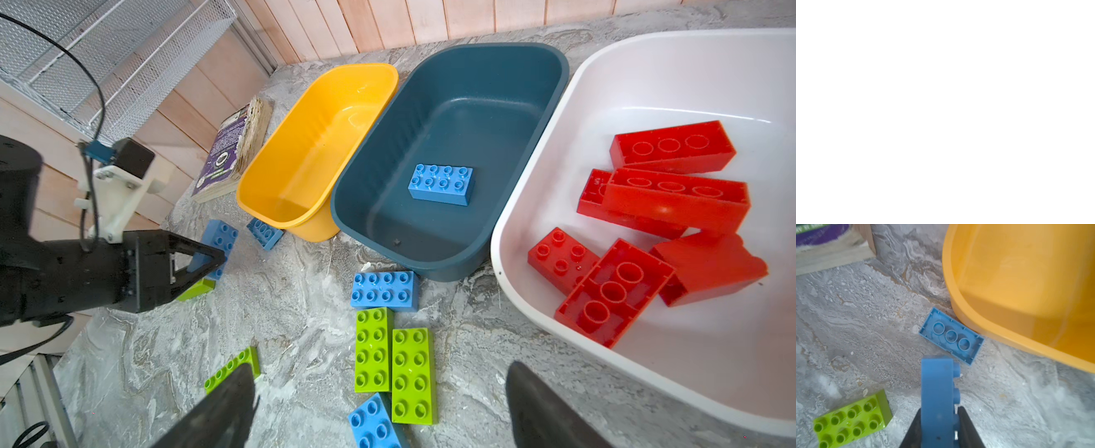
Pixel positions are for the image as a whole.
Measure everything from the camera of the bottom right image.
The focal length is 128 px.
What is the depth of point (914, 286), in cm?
15.1
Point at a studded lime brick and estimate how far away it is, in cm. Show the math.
Pixel: (850, 421)
Edges: (846, 406), (859, 438)
Apparent size = √((859 - 846)² + (438 - 406)²) = 35 px
Actual size ≈ 3.1 cm
Depth = focal length · actual size / apparent size = 128 · 3.1 / 35 = 11.3 cm
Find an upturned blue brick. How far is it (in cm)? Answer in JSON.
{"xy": [950, 336], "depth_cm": 14.0}
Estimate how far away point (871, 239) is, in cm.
14.7
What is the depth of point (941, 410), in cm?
7.3
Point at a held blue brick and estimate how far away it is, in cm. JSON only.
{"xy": [937, 397], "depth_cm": 7.4}
